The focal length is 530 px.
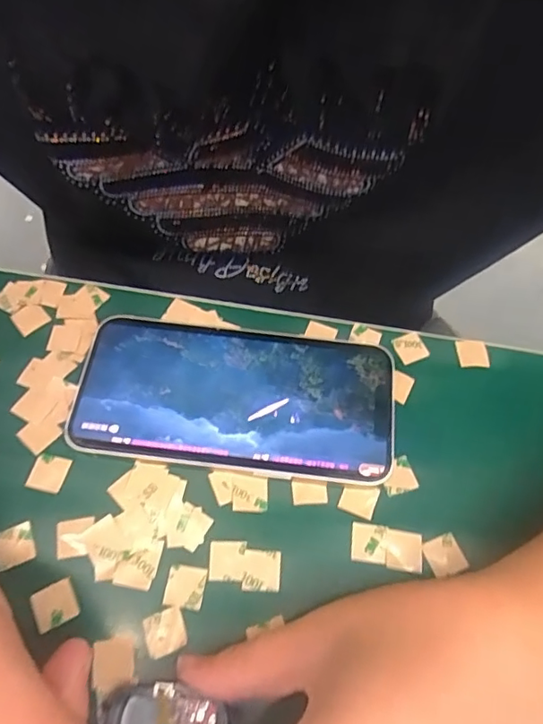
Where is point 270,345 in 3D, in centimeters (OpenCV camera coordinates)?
(-0.1, -0.8, 26.2)

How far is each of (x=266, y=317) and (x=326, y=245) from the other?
5.0 cm

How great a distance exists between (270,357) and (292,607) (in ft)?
0.363

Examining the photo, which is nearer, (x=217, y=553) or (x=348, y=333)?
(x=217, y=553)

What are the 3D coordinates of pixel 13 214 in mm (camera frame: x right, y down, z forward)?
(-613, -351, 1273)

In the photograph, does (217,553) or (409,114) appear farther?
(217,553)

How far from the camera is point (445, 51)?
17.9 cm

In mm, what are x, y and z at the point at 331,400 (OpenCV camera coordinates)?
(28, 18, 248)

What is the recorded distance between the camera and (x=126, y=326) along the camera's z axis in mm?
264

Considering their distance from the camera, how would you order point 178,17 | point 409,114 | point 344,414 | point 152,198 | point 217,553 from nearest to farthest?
1. point 178,17
2. point 409,114
3. point 217,553
4. point 344,414
5. point 152,198

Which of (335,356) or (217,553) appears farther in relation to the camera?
(335,356)

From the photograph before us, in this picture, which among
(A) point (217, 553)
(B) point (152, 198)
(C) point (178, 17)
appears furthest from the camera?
(B) point (152, 198)

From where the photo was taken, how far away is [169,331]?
26.3cm

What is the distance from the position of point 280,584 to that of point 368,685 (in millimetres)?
77

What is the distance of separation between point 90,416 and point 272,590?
0.109 meters

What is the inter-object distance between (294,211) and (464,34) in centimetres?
11.6

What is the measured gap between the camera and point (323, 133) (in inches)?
8.52

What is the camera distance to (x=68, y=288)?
11.10 inches

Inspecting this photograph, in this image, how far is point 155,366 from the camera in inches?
9.99

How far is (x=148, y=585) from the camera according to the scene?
0.705 feet

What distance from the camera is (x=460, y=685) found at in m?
0.146

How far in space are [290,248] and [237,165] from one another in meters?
0.056

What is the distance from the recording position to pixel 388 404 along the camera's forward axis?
248 millimetres
